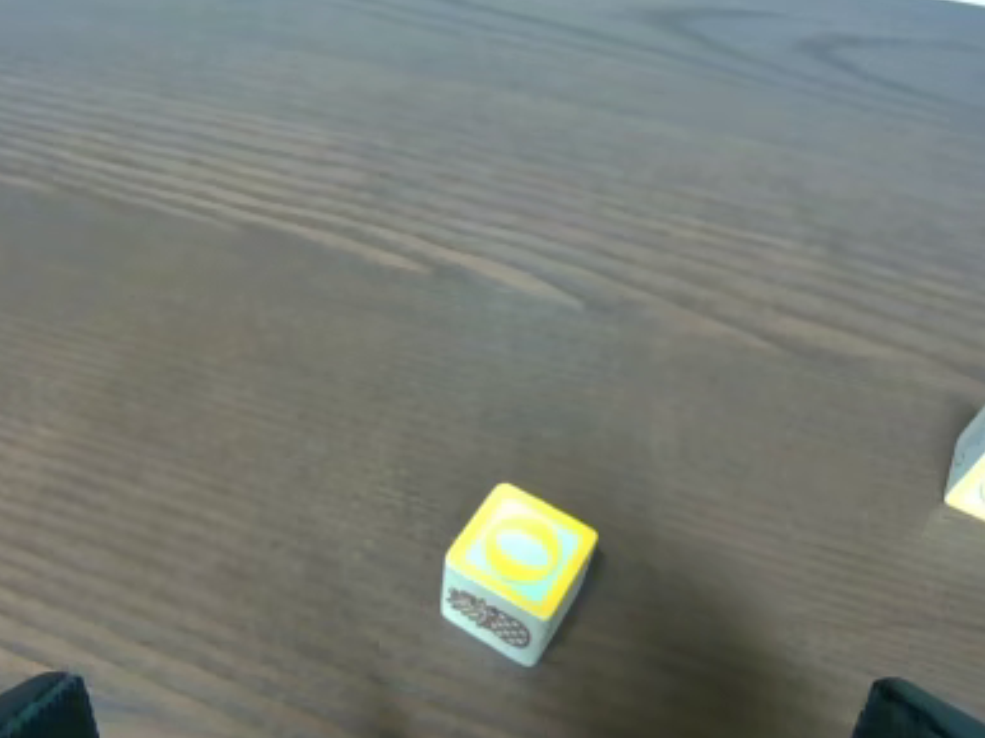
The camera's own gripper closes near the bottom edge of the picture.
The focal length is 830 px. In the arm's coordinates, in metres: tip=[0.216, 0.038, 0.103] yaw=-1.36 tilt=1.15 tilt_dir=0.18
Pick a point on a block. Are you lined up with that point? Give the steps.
Block: pixel (520, 553)
Going straight down, the gripper lands: below the picture
Gap right in the picture ≈ 0.020 m
Gap up in the picture ≈ 0.073 m
Picture right, in the arm's axes = (cos(yaw), sin(yaw)) = (cos(-1.36), sin(-1.36)) = (0.209, -0.978)
Picture up, in the arm's axes = (-sin(yaw), cos(yaw)) = (0.978, 0.209)
Move = gap right × picture right + gap up × picture up = 0.020 × (0.209, -0.978) + 0.073 × (0.978, 0.209) = (0.076, -0.004) m
Target = tip + move = (0.216, 0.038) + (0.076, -0.004) = (0.292, 0.034) m
Length of the move = √(0.076² + (-0.004)²) = 0.076 m
Lined up (within 0.02 m)? 0.076 ≥ 0.02, so no
